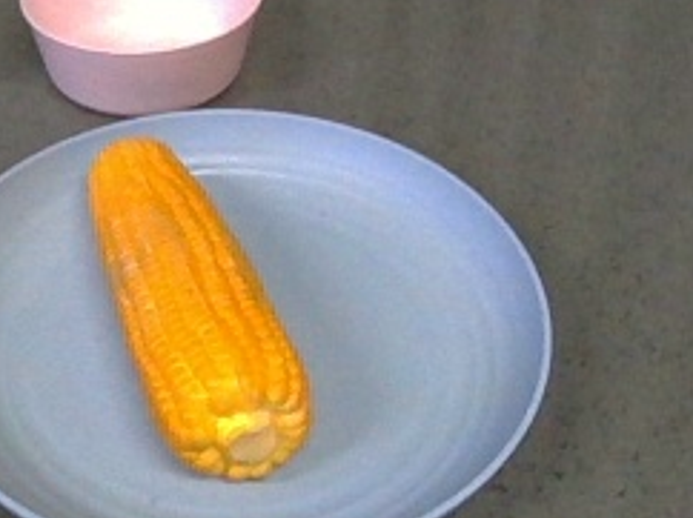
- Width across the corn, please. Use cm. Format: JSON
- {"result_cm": 4.8}
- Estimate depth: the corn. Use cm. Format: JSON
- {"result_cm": 35.2}
